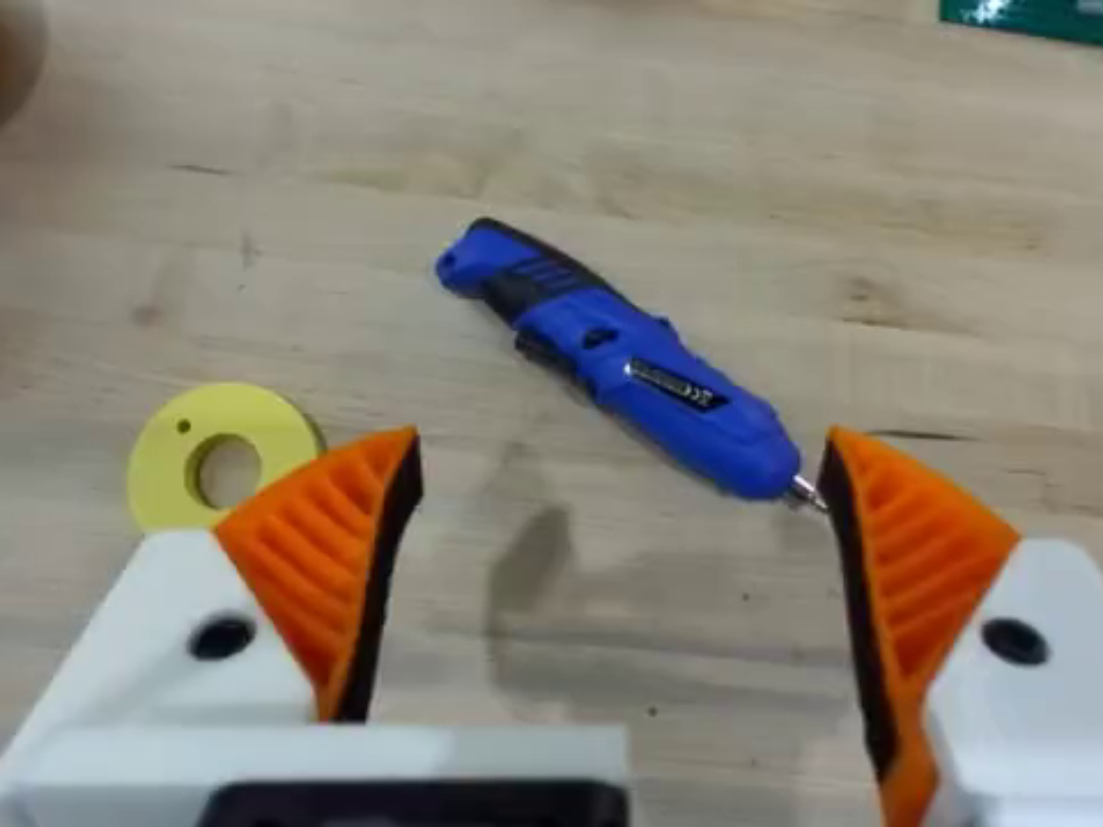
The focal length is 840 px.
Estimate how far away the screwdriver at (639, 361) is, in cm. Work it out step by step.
Actual size ≈ 5.4 cm
Edges: (605, 409), (668, 322)
Apparent size = √((668 - 605)² + (409 - 322)²) = 107 px
Depth = focal length × actual size / apparent size = 840 × 5.4 / 107 = 42.4 cm
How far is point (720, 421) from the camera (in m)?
0.40
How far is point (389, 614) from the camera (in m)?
0.41
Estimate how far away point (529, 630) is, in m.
0.41
